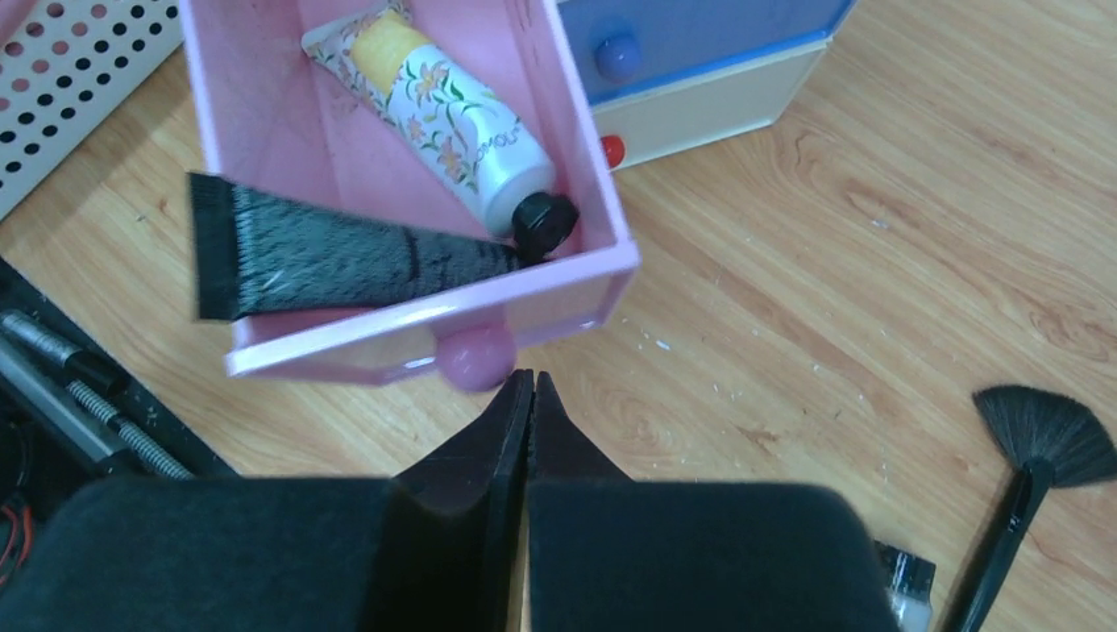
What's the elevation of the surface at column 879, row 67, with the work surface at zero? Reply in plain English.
Measured up from the work surface, the surface at column 879, row 67 is at 0.0 centimeters.

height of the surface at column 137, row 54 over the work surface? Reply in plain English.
The surface at column 137, row 54 is 2.1 centimeters above the work surface.

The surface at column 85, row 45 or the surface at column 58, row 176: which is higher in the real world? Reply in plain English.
The one that's higher is the surface at column 85, row 45.

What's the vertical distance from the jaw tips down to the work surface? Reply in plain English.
The tool tip's height over the work surface is 18.0 centimeters.

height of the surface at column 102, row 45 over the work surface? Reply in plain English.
Relative to the work surface, the height of the surface at column 102, row 45 is 4.0 centimeters.

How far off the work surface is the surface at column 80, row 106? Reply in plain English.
Relative to the work surface, the height of the surface at column 80, row 106 is 2.2 centimeters.

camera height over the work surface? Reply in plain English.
The lens's height over the work surface is 33.0 centimeters.

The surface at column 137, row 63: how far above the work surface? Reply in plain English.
Relative to the work surface, the height of the surface at column 137, row 63 is 1.6 centimeters.

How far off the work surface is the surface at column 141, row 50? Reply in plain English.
Relative to the work surface, the height of the surface at column 141, row 50 is 2.1 centimeters.

